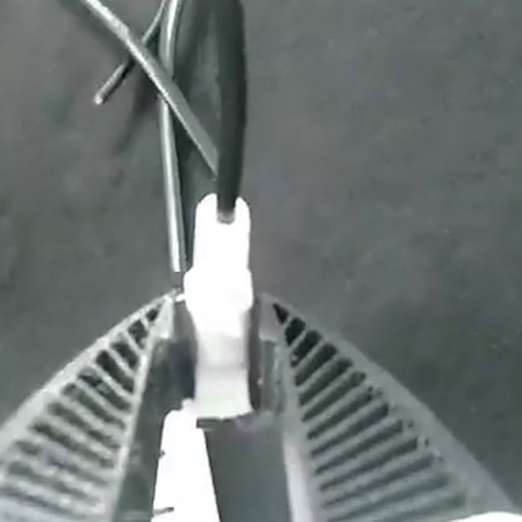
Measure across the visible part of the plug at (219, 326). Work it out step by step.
Physical size ≈ 3.4 cm
Edges: (219, 220), (219, 419)
Size in the image = 419 − 220 = 199 px
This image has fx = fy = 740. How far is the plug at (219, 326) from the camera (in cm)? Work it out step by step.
Depth = focal length × physical size / size in the image = 740 × 3.4 / 199 = 12.6 cm
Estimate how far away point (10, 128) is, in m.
0.219
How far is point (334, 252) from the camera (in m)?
0.195
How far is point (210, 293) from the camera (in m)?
0.126
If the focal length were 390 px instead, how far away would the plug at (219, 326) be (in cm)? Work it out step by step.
Depth = focal length × physical size / size in the image = 390 × 3.4 / 199 = 6.7 cm
